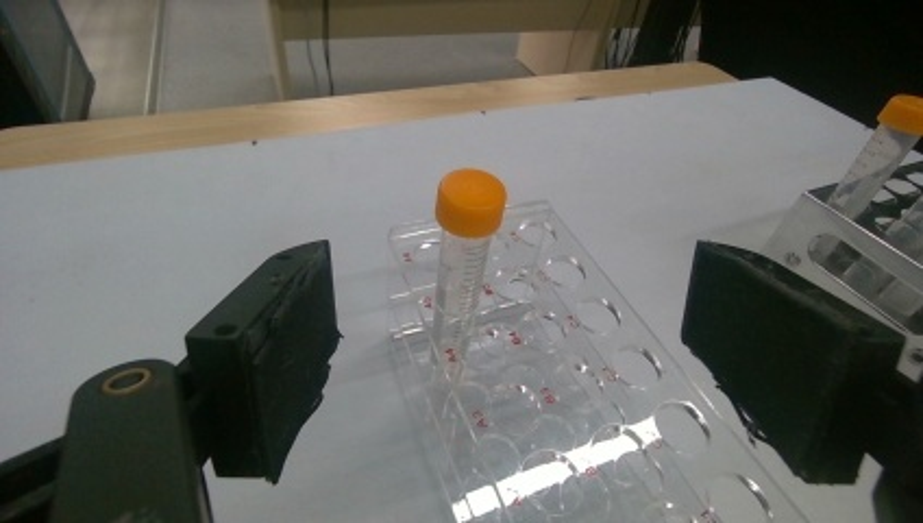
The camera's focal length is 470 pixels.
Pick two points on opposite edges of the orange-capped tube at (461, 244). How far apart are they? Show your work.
Physical size ≈ 6.3 cm
Edges: (439, 357), (476, 171)
Size in the image = sqrt((476 - 439)^2 + (357 - 171)^2) = 190 px
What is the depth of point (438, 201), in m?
0.142
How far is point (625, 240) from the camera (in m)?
0.324
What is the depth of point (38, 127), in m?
0.383
